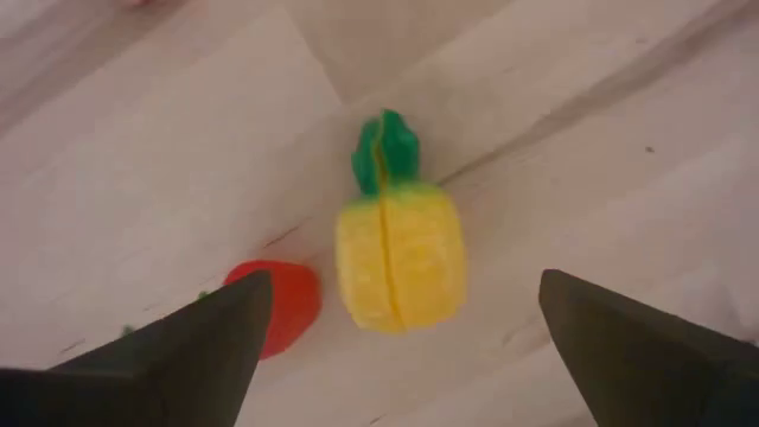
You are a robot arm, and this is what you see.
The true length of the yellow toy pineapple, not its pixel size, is 0.077 m.
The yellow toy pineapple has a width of 0.043 m.
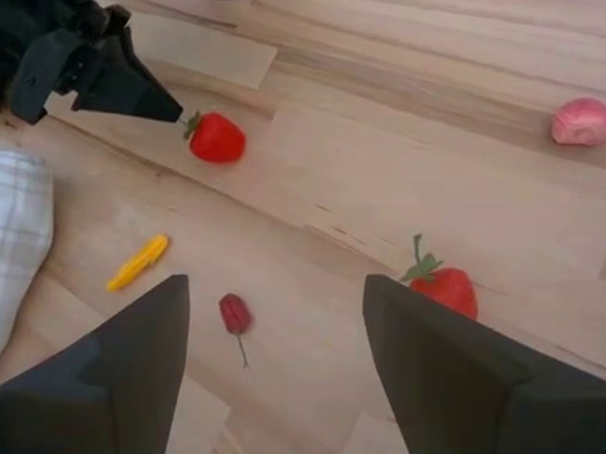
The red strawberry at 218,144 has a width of 0.048 m.
